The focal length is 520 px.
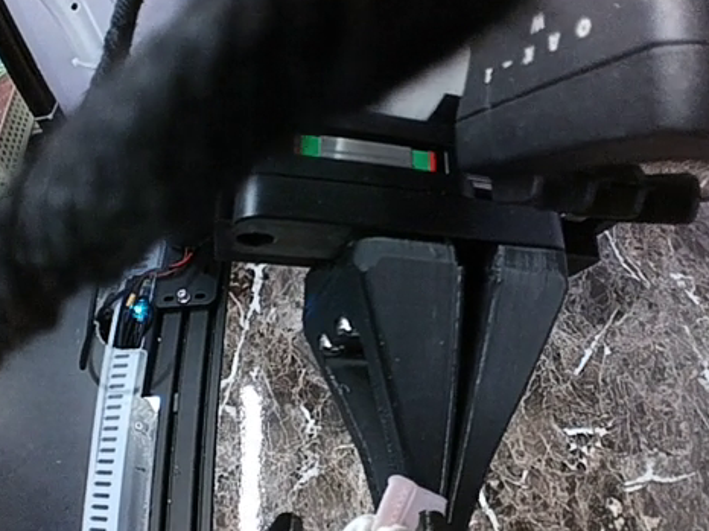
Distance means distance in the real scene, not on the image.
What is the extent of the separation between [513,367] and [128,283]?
1.683ft

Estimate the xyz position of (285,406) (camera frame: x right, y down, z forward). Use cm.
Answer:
(-6.0, 12.3, 43.9)

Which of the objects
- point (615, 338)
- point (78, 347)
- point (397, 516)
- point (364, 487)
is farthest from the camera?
point (78, 347)

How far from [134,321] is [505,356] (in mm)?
481

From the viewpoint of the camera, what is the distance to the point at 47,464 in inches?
16.47

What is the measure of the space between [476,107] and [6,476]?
55.5cm

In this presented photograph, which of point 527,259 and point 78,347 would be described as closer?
point 527,259

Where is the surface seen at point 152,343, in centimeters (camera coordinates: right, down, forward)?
(-20.1, 7.7, 48.9)

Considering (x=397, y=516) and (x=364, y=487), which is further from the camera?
(x=364, y=487)

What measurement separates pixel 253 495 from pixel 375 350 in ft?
1.16

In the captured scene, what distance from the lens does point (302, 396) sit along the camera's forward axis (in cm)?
44.6

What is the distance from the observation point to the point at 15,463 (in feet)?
1.38

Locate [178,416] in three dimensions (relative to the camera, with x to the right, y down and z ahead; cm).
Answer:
(-15.9, 13.6, 44.1)

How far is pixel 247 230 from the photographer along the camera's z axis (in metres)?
0.10

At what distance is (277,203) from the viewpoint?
0.09m

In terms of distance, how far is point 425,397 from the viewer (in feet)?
0.32

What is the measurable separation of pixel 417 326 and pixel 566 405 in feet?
1.23

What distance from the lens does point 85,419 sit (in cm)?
44.4

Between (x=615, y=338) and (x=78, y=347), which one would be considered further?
(x=78, y=347)

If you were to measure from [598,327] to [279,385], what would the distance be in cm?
30.0

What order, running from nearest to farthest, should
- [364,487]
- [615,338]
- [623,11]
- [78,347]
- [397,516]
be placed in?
[623,11] → [397,516] → [364,487] → [615,338] → [78,347]

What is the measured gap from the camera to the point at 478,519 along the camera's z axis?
0.37 meters

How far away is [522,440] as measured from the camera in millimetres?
399
